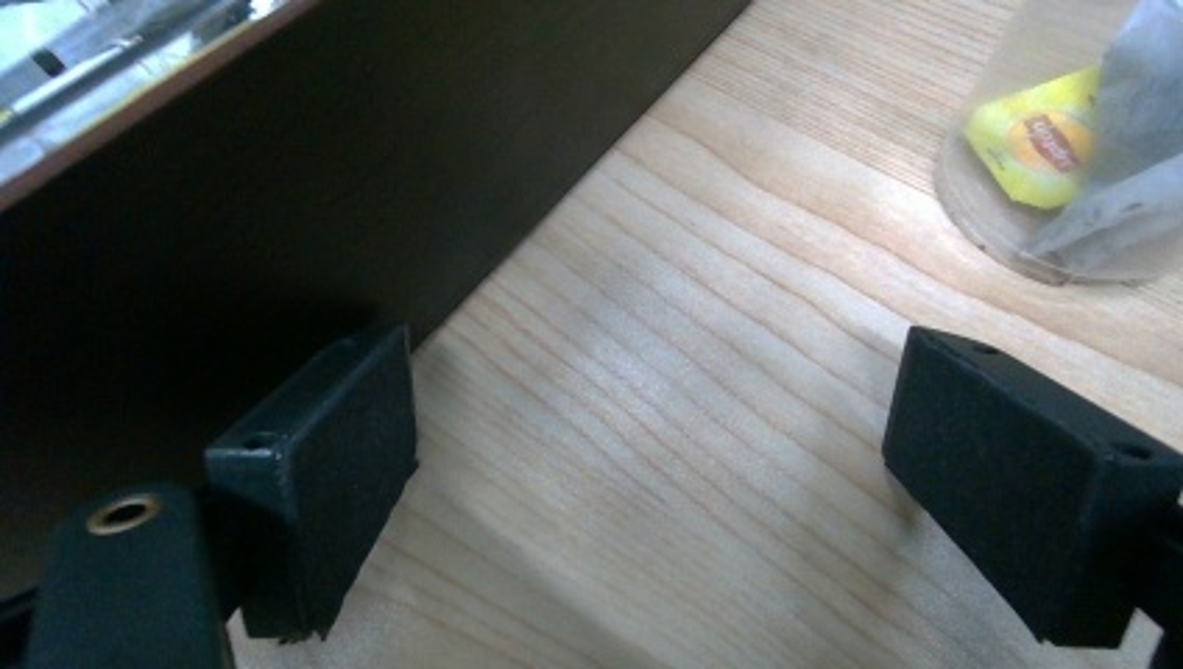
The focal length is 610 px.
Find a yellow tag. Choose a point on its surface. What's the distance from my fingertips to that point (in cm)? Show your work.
Where the fingertips would meet: pixel (638, 369), depth ≈ 11.2 cm
Yellow tag: pixel (1028, 132), depth ≈ 10.2 cm
Ahead = object depth - fingertip depth = 10.2 - 11.2 = -1.0 cm
Right of the fingertips ≈ 6.6 cm
Down from the fingertips ≈ -4.1 cm
Straight-line distance = √(ahead² + right² + down²) = √((-1.0)² + 6.6² + (-4.1)²) = 7.8 cm
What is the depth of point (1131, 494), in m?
0.056
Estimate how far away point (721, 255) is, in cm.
11.9
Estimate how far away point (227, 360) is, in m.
0.072
